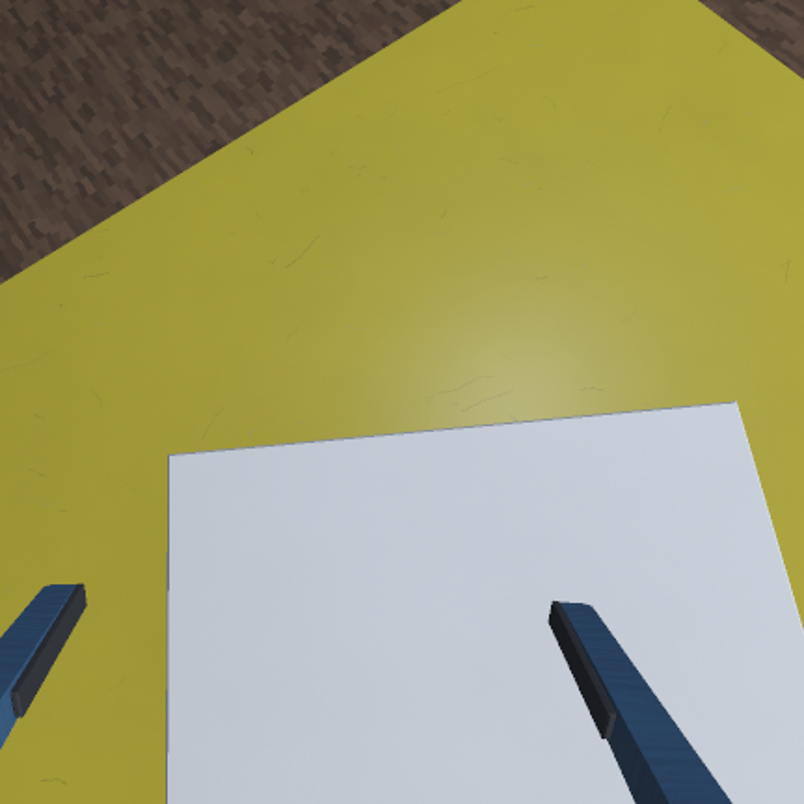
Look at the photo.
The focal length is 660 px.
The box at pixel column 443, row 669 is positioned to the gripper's right.
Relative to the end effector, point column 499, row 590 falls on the right.
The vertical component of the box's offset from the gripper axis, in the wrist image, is 2 centimeters down.
